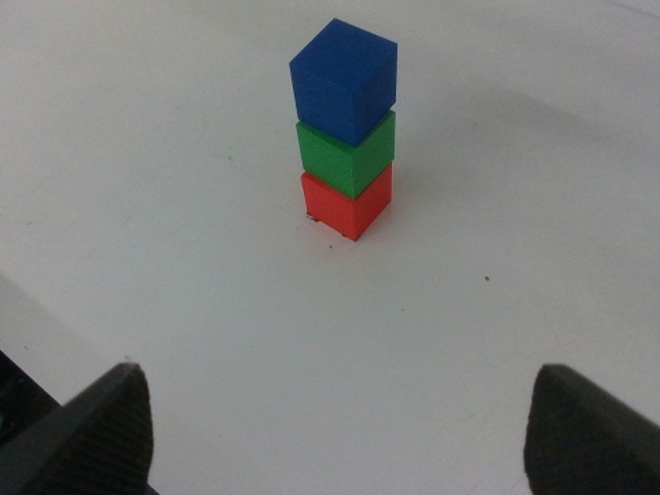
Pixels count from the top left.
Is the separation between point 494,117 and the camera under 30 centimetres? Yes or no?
no
